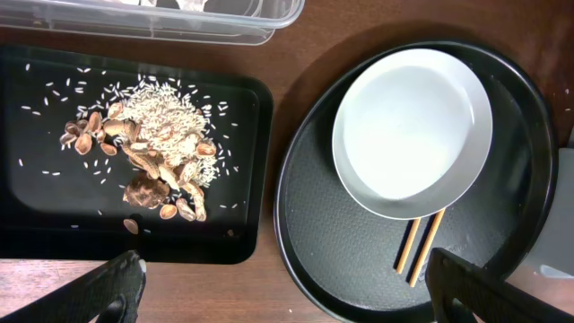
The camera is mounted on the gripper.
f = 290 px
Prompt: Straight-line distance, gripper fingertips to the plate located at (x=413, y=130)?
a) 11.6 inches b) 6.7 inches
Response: a

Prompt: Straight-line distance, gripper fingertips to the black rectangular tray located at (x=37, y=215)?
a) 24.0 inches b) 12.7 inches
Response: b

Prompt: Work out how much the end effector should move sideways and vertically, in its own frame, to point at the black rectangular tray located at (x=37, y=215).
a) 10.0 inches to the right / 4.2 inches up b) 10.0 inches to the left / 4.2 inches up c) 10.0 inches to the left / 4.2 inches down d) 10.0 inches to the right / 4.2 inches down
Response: c

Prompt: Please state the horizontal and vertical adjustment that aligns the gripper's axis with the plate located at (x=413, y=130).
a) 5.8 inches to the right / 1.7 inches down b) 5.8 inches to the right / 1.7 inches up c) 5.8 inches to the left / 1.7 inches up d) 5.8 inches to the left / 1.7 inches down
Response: a

